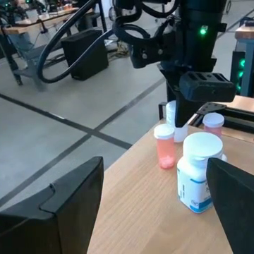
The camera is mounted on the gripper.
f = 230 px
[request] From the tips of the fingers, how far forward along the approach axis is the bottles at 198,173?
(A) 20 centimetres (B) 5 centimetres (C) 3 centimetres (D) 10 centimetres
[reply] D
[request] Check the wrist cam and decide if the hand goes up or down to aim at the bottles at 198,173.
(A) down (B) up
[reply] A
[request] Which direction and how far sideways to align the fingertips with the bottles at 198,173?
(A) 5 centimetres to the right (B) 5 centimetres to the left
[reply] A
